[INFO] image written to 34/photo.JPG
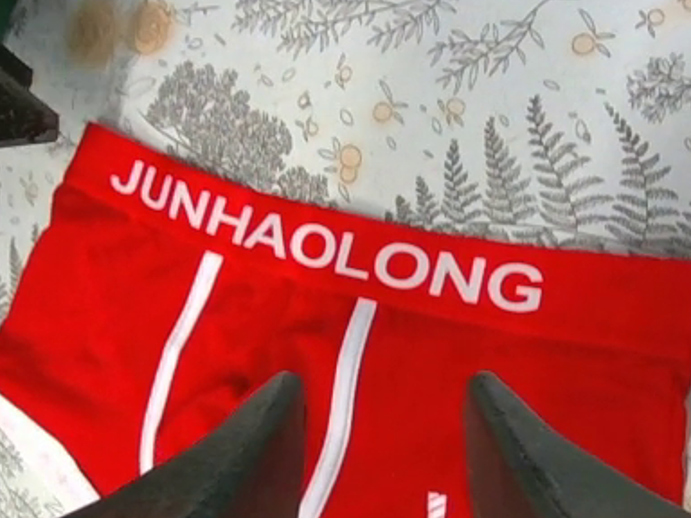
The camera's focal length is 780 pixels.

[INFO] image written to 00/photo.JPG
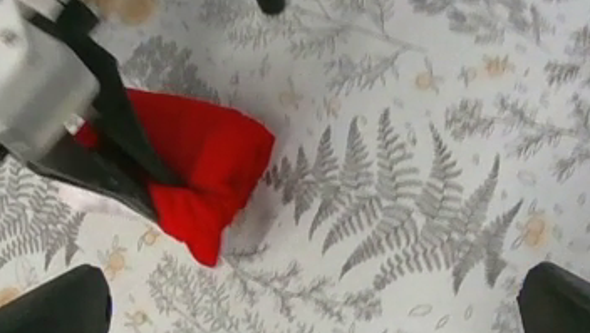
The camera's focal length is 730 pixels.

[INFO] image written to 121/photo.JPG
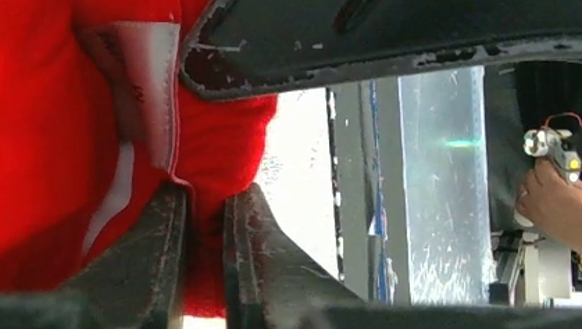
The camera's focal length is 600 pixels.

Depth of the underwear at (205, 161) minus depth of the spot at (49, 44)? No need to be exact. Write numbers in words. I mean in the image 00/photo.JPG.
one hundred fifty-two millimetres
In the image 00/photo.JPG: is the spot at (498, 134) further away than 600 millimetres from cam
no
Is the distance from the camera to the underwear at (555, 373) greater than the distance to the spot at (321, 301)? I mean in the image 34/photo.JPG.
no
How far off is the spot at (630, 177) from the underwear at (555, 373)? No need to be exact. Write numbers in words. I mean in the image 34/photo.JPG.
seventy-nine millimetres
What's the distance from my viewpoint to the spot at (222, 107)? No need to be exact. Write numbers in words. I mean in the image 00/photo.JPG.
four hundred thirty-five millimetres
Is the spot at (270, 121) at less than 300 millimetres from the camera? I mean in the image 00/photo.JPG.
no
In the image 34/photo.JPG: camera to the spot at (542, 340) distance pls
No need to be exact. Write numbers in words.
two hundred ninety-six millimetres
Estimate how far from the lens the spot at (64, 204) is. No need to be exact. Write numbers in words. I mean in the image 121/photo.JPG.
one hundred thirty-two millimetres
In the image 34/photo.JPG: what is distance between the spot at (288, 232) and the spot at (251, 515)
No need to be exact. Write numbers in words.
two hundred sixty-eight millimetres
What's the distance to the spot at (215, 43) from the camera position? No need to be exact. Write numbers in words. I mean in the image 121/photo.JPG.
one hundred twenty-two millimetres
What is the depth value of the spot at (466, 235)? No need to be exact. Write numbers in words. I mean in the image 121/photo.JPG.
six hundred sixty-four millimetres
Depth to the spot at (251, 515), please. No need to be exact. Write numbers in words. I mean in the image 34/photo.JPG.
ninety-two millimetres
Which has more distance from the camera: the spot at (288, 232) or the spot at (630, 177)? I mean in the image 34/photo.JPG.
the spot at (288, 232)
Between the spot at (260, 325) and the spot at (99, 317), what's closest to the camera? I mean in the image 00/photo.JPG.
the spot at (99, 317)
